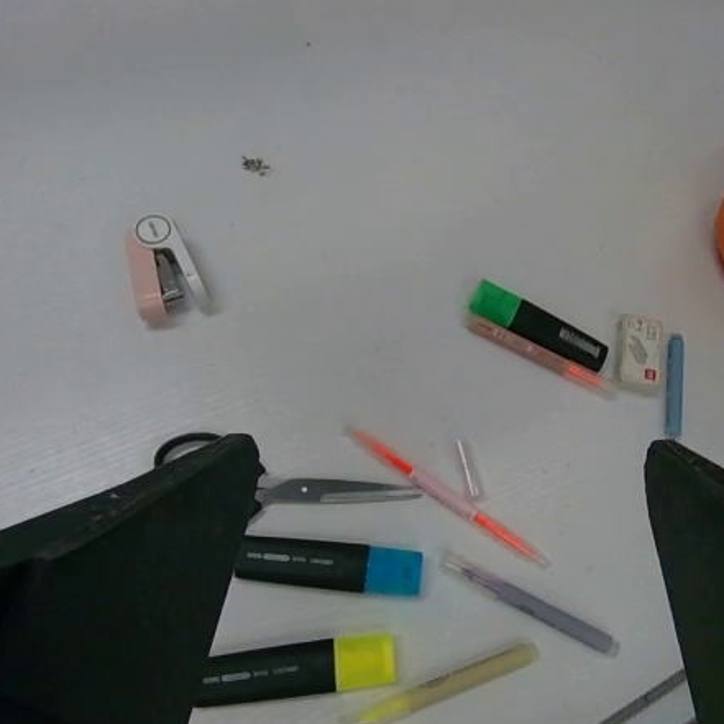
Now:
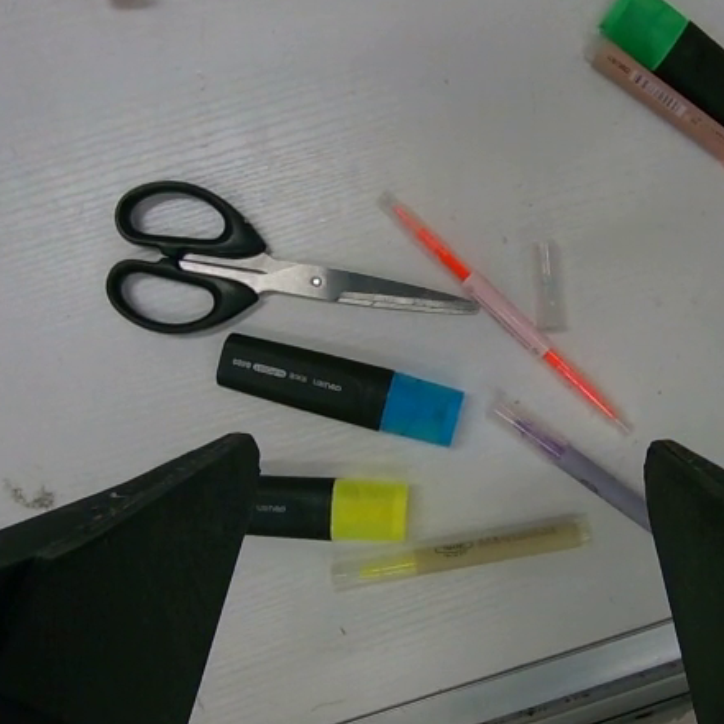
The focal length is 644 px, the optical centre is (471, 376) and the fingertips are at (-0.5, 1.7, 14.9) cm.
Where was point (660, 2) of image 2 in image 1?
[502, 290]
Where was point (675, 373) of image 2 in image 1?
[568, 517]
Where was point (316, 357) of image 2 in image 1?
[309, 543]
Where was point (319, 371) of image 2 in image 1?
[314, 552]
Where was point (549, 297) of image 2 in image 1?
[470, 477]
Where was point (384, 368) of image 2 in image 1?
[362, 544]
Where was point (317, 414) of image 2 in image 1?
[315, 588]
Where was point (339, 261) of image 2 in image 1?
[318, 473]
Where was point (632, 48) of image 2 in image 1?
[492, 317]
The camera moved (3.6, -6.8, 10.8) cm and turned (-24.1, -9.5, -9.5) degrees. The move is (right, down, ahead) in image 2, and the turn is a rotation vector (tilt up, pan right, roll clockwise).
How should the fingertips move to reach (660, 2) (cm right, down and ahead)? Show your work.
In image 1: (502, 290)
Lens distortion: small, but there's too little parallax to triangulate reliably
Estimated depth ≈ 27.5 cm
Right of the camera ≈ 8.2 cm
Down from the camera ≈ -16.2 cm
Offset = (right, down, depth) - fingertips = (8.2, -16.2, 27.5) - (-0.5, 1.7, 14.9) = (8.7, -17.9, 12.6) cm
Between the fingers? no
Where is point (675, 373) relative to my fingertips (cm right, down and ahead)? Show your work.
In image 1: (568, 517)
Lens distortion: small
Without the rotation = (568, 517) rotated by (24.1, 9.5, 9.5) degrees = (678, 267)
Shift in y = 267 - 373 = -106 px
Pixels from centre = 267 - 376 = -109 px
Depth = (focal length · move down - pixels from centre · move ahead) / shift = (644 · (-6.8) - (-109) · 10.8) / (-106) = (-4379.2 - (-1177.2)) / (-106) = -3202 / (-106) = 30.2 cm
Right of the camera = (x - centre x) · depth / focal length = (675 - 471) · 30.2 / 644 = 9.6 cm
Down from the camera = (y - centre y) · depth / focal length = (373 - 376) · 30.2 / 644 = -0.1 cm
Offset = (right, down, depth) - fingertips = (9.6, -0.1, 30.2) - (-0.5, 1.7, 14.9) = (10.1, -1.8, 15.3) cm
Between the fingers? no
